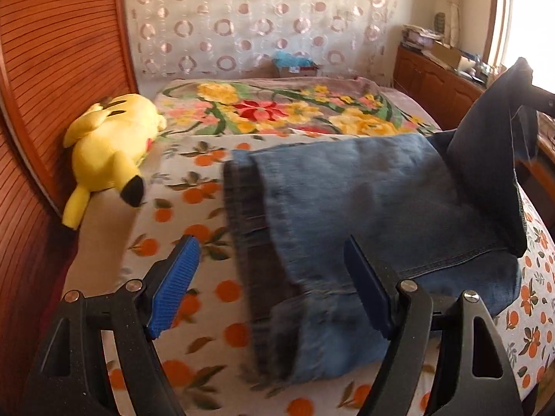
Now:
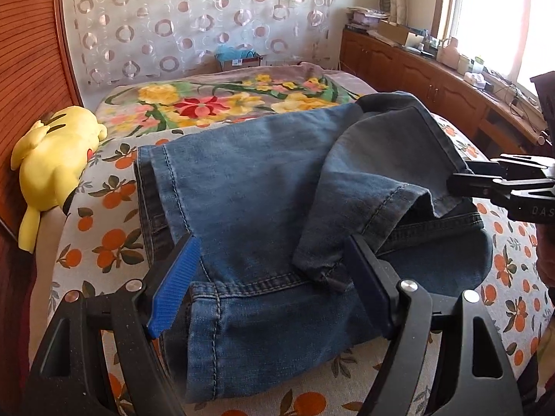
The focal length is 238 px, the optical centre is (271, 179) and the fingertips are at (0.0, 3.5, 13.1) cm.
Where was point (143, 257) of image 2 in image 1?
[229, 255]
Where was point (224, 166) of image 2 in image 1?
[320, 179]
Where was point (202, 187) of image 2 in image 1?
[302, 196]
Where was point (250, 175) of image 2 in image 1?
[342, 190]
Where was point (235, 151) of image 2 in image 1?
[329, 167]
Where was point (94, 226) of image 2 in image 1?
[173, 219]
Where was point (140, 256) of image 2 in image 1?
[226, 253]
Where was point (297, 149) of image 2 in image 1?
[380, 170]
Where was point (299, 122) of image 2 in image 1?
[381, 147]
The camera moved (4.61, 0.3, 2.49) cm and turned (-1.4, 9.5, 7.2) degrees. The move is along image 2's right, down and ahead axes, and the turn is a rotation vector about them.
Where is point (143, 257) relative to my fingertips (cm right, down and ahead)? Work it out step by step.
In image 1: (229, 255)
Lens distortion: too large to triangulate
Depth: about 17.3 cm
Right of the camera: about -10.9 cm
Down from the camera: about 6.7 cm
From the fingertips = (right, down, depth) - fingertips = (-10.9, 6.7, 17.3) - (0.0, 3.5, 13.1) = (-10.9, 3.2, 4.2) cm
Would the fingertips close on that exact spot? no
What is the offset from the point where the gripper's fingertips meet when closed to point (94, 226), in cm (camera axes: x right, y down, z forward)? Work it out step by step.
In image 1: (173, 219)
Lens distortion: too large to triangulate
Depth: about 18.6 cm
Right of the camera: about -17.7 cm
Down from the camera: about 4.8 cm
From the fingertips = (right, down, depth) - fingertips = (-17.7, 4.8, 18.6) - (0.0, 3.5, 13.1) = (-17.7, 1.3, 5.5) cm
Would the fingertips close on that exact spot? no
